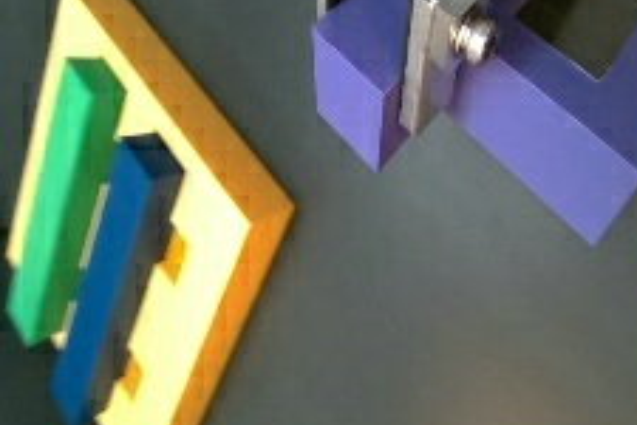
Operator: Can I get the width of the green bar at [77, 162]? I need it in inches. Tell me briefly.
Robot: That'd be about 1.7 inches.
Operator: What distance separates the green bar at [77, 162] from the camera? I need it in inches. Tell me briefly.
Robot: Its depth is about 13.0 inches.
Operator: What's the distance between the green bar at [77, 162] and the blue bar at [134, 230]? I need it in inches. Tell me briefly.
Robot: They're about 2.9 inches apart.
